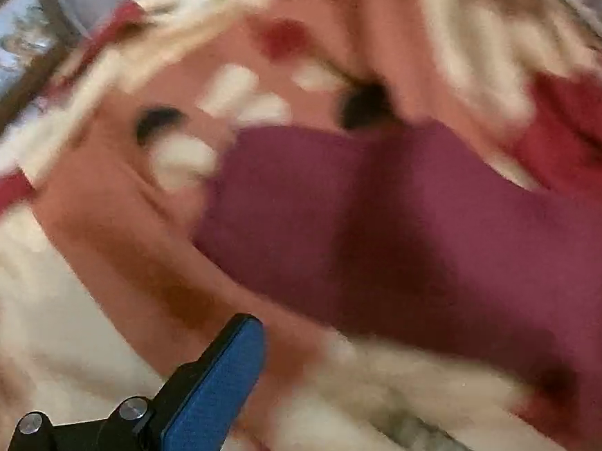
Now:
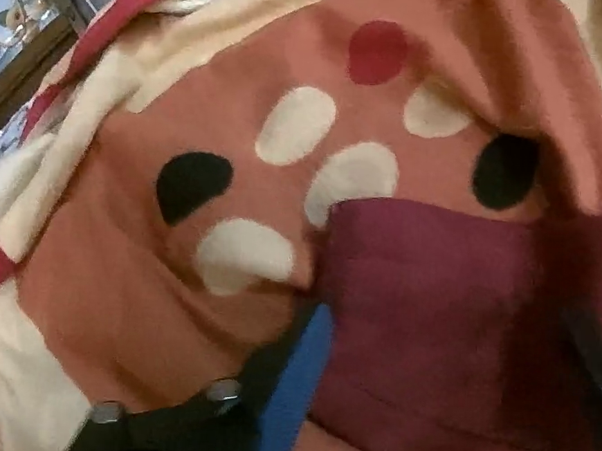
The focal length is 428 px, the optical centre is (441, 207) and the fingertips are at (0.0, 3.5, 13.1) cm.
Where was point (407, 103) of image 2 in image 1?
[301, 71]
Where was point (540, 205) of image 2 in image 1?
[385, 129]
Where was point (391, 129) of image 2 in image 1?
[288, 87]
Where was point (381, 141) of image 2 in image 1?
[281, 95]
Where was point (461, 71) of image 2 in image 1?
[336, 46]
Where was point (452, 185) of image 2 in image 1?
[324, 119]
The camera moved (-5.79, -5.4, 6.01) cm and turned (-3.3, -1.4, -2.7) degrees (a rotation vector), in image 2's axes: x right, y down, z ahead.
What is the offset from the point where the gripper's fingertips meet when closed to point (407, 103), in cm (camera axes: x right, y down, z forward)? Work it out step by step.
Same point in image 1: (301, 71)
Lens distortion: too large to triangulate
Depth: about 16.6 cm
Right of the camera = (x - centre x) * depth / focal length = (407 - 441) * 16.6 / 428 = -1.3 cm
Down from the camera = (y - centre y) * depth / focal length = (103 - 207) * 16.6 / 428 = -4.0 cm
Offset = (right, down, depth) - fingertips = (-1.3, -4.0, 16.6) - (0.0, 3.5, 13.1) = (-1.3, -7.5, 3.5) cm
Would closing now pinch that exact spot? no
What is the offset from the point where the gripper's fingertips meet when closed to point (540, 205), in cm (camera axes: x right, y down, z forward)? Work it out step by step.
Same point in image 1: (385, 129)
Lens distortion: small
Without the rotation = (385, 129) rotated by (3.3, 1.4, 2.7) degrees = (399, 101)
Shift in x = 399 - 540 = -141 px
Pixels from centre = 399 - 441 = -42 px
Depth = (focal length * move right - pixels from centre * move ahead) / shift = (428 * (-5.79) - (-42) * 6.01) / (-141) = (-2478.12 - (-252.42)) / (-141) = -2225.7 / (-141) = 15.8 cm
Right of the camera = (x - centre x) * depth / focal length = (540 - 441) * 15.8 / 428 = 3.7 cm
Down from the camera = (y - centre y) * depth / focal length = (205 - 207) * 15.8 / 428 = -0.1 cm
Offset = (right, down, depth) - fingertips = (3.7, -0.1, 15.8) - (0.0, 3.5, 13.1) = (3.7, -3.6, 2.7) cm
Would closing now pinch that exact spot? no
